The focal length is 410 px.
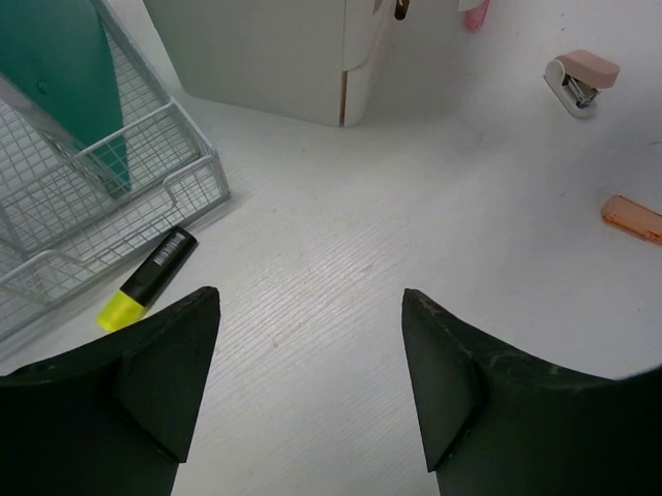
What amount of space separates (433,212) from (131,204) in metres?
0.28

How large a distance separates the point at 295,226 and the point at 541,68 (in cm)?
31.9

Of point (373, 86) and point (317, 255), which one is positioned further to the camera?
point (373, 86)

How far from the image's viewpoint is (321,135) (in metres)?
0.41

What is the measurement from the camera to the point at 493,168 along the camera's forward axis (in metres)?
0.39

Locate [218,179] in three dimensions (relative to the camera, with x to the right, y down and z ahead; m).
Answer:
(-0.091, -0.063, 0.354)

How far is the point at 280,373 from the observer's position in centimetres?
33.1

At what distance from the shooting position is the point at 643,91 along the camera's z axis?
42.1cm

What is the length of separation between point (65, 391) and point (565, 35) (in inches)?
22.03

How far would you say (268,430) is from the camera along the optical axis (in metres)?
0.32

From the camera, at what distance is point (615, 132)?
1.326 feet

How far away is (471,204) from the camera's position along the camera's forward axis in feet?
1.25

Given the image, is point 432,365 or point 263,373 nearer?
point 432,365

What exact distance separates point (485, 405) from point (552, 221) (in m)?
0.36

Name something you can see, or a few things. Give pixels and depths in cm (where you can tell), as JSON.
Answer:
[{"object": "wire tray", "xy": [93, 208]}, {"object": "yellow-and-black highlighter", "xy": [145, 279], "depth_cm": 34.4}]

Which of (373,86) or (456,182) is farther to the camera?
(373,86)

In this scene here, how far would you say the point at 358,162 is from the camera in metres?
0.40

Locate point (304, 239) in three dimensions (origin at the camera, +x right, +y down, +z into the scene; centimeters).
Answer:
(-1.7, -1.2, 37.0)
